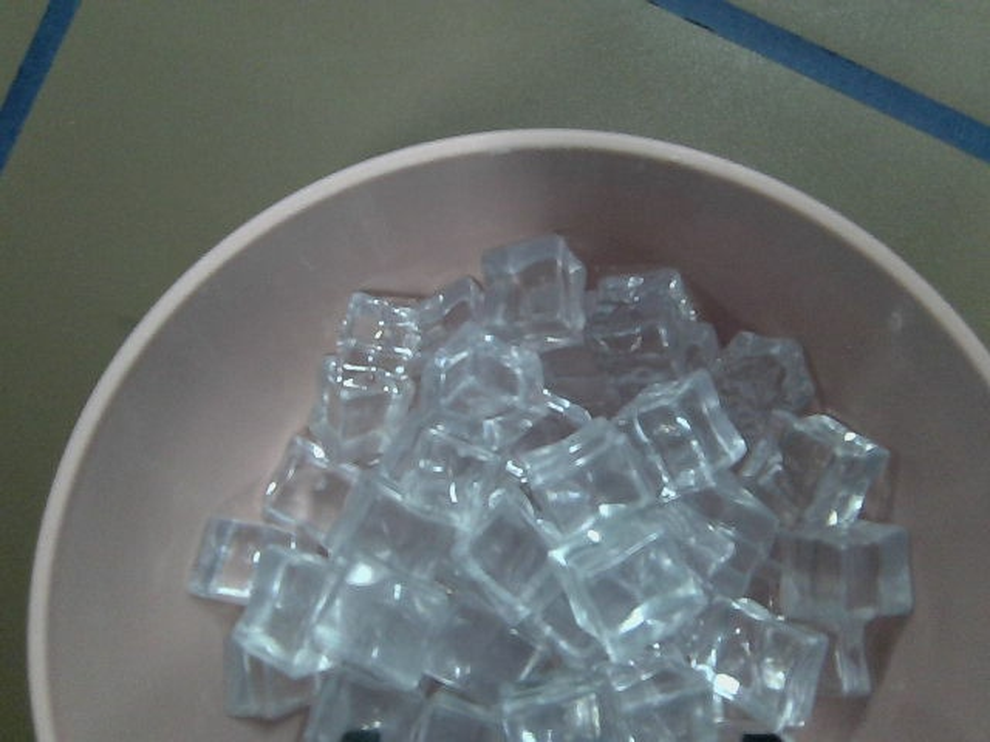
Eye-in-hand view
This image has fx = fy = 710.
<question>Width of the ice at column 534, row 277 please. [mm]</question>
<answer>25 mm</answer>
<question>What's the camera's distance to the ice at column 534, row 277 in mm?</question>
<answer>180 mm</answer>
